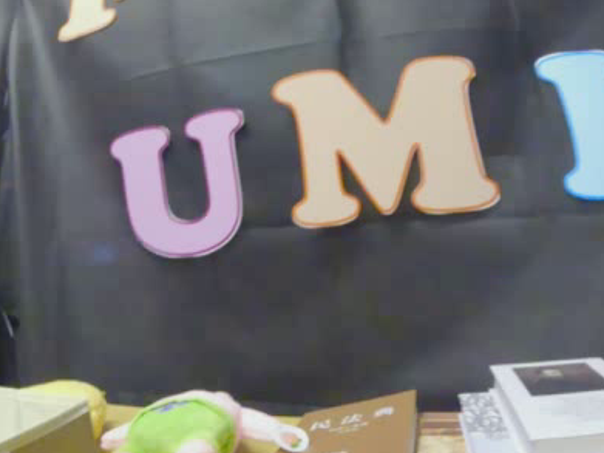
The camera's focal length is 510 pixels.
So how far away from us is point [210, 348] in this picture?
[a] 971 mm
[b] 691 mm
a
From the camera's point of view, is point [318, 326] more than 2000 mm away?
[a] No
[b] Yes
a
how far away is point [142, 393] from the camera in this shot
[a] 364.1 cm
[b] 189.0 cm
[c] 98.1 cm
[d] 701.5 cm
c
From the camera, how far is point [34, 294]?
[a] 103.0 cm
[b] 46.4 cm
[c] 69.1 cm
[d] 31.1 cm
a
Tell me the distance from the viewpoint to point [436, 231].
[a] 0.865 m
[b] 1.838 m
a
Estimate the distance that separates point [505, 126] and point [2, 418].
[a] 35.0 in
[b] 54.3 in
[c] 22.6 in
a
